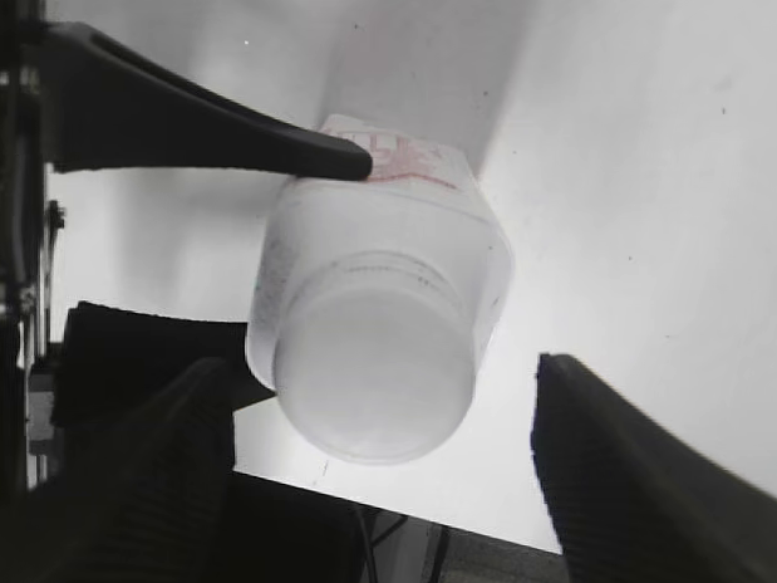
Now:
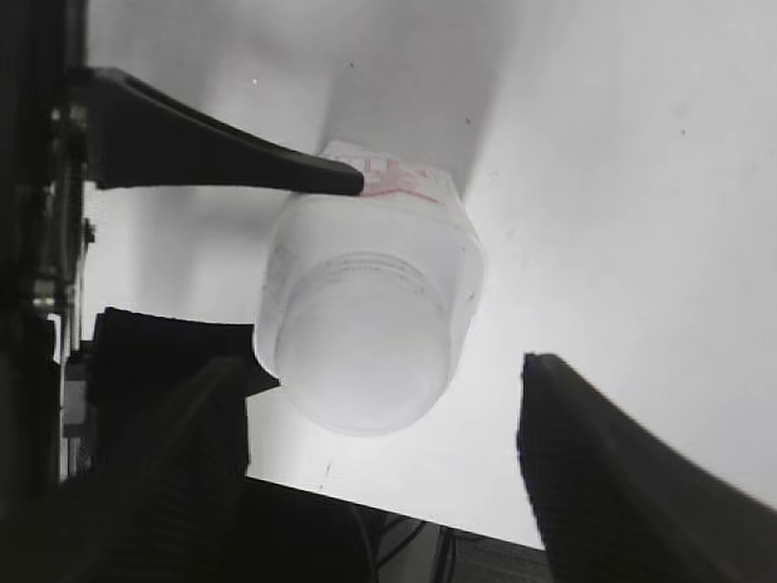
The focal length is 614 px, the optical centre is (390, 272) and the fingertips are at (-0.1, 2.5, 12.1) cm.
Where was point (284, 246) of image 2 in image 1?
[282, 242]
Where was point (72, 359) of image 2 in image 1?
[37, 367]
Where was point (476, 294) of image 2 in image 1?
[501, 299]
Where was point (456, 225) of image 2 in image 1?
[480, 218]
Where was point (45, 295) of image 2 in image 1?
out of view
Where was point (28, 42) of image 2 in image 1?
out of view
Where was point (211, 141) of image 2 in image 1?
[193, 113]
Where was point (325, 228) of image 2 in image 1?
[330, 221]
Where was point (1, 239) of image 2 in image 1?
out of view
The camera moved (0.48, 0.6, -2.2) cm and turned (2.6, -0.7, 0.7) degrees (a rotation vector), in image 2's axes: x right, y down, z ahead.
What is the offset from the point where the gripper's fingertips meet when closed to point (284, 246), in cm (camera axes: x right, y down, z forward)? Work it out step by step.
Match in image 1: (282, 242)
Lens distortion: small
Corrected for the turn = (282, 242) rotated by (-2.6, 0.7, -0.7) degrees = (290, 271)
Shift in y = 271 - 246 = 25 px
Pixels from centre = 271 - 272 = -1 px
Depth = (focal length · move down - pixels from centre · move ahead) / shift = (614 · 0.6 - (-1) · (-2.2)) / 25 = (368.4 - 2.2) / 25 = 366.2 / 25 = 14.6 cm
Right of the camera = (x - centre x) · depth / focal length = (284 - 390) · 14.6 / 614 = -2.5 cm
Down from the camera = (y - centre y) · depth / focal length = (246 - 272) · 14.6 / 614 = -0.6 cm
From the fingertips = (right, down, depth) - fingertips = (-2.5, -0.6, 14.6) - (-0.1, 2.5, 12.1) = (-2.4, -3.1, 2.5) cm
Would the fingertips close on that exact spot? no
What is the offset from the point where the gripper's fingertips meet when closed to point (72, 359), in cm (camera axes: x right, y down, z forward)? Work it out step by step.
Match in image 1: (37, 367)
Lens distortion: small
Corrected for the turn = (37, 367) rotated by (-2.6, 0.7, -0.7) degrees = (45, 399)
Shift in y = 399 - 359 = 40 px
Pixels from centre = 399 - 272 = 127 px
Depth = (focal length · move down - pixels from centre · move ahead) / shift = (614 · 0.6 - 127 · (-2.2)) / 40 = (368.4 - (-279.4)) / 40 = 647.8 / 40 = 16.2 cm
Right of the camera = (x - centre x) · depth / focal length = (72 - 390) · 16.2 / 614 = -8.4 cm
Down from the camera = (y - centre y) · depth / focal length = (359 - 272) · 16.2 / 614 = 2.3 cm
From the fingertips = (right, down, depth) - fingertips = (-8.4, 2.3, 16.2) - (-0.1, 2.5, 12.1) = (-8.3, -0.2, 4.1) cm
Would the fingertips close on that exact spot? no
